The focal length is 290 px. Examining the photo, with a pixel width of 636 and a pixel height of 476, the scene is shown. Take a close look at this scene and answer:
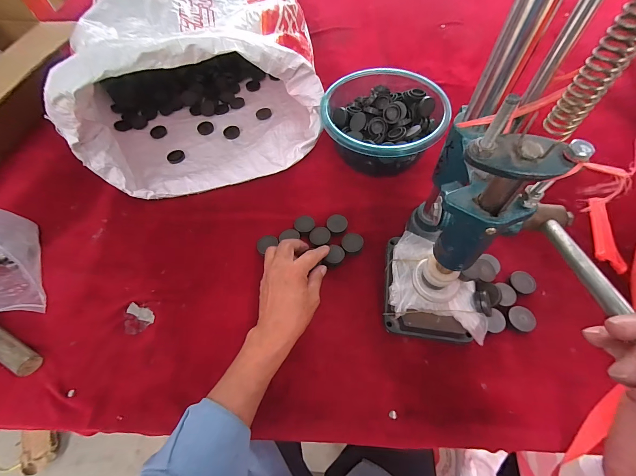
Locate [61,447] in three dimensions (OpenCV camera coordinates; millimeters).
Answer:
(-831, 682, 956)

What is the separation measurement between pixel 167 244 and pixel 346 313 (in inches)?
12.26

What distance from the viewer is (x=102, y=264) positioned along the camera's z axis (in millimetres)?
485

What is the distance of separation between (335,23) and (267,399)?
0.908 meters

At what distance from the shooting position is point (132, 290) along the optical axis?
0.450m

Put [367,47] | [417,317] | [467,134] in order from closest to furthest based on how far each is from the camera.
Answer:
[467,134] < [417,317] < [367,47]

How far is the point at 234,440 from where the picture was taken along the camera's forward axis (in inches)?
11.75

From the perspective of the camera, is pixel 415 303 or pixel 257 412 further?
pixel 415 303

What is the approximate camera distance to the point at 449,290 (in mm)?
372

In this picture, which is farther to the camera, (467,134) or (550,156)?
(467,134)

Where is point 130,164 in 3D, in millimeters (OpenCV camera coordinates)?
(-366, -144, 575)

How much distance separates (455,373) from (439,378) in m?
0.022

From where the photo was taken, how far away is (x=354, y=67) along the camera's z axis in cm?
75.7

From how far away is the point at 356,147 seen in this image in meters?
0.480

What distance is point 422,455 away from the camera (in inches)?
20.42

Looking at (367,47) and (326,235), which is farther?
(367,47)

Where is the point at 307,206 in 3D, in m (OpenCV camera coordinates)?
(-0.018, -0.054, 0.509)

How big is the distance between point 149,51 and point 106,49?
5.6 cm

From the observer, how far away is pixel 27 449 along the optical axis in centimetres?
98.8

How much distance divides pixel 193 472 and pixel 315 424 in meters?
0.129

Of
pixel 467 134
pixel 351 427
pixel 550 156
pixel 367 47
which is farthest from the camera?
pixel 367 47

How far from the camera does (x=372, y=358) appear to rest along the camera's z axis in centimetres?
38.1

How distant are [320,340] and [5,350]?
41.1 centimetres
